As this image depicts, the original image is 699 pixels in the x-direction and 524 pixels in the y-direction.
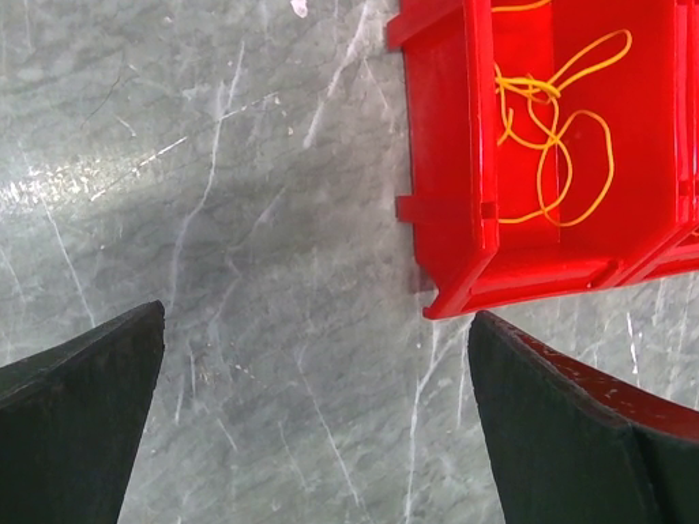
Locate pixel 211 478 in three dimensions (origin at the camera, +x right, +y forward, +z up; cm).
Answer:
(-7.0, 26.8, -11.0)

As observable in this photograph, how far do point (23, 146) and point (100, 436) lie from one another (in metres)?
0.169

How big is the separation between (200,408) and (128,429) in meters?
0.144

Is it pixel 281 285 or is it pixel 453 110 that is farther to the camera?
pixel 281 285

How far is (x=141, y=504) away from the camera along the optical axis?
256mm

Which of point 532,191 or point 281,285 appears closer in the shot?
point 281,285

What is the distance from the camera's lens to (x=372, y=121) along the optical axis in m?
0.282

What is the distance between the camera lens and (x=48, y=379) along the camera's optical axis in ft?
0.297

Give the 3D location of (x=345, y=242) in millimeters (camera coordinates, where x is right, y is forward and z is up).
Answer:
(-2, 282, 10)

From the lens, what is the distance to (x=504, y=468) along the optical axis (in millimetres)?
117

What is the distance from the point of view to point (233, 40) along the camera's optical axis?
25.1cm

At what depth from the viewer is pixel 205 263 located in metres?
0.257

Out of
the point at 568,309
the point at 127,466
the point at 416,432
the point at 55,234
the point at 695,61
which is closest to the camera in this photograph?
the point at 127,466

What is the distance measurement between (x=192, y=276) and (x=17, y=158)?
0.091 m

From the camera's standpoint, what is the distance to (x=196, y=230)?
254 mm

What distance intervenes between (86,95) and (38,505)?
0.638 ft

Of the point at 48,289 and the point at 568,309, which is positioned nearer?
the point at 48,289

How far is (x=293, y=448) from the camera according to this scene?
0.927 ft

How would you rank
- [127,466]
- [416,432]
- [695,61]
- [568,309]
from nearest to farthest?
[127,466]
[695,61]
[416,432]
[568,309]

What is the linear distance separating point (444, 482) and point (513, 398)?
23.4cm

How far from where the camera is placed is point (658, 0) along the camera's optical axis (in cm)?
25.1

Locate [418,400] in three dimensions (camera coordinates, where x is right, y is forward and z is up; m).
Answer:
(0.040, 0.308, -0.080)

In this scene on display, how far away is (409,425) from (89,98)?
23.6cm
